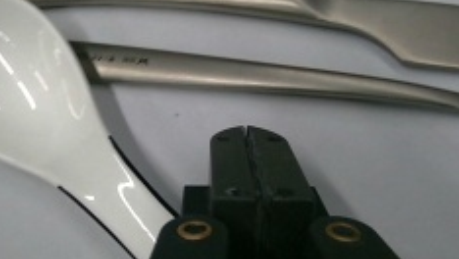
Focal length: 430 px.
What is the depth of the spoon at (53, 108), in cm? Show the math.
Actual span ≈ 3.3 cm
Endpoints: (14, 166), (82, 67)
Span in pixels = √((82 - 14)² + (166 - 67)²) = 120 px
Depth = focal length × actual span / span in pixels = 430 × 3.3 / 120 = 11.8 cm
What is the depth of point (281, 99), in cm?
12.0
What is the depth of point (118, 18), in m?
0.140
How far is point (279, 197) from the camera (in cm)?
7.3
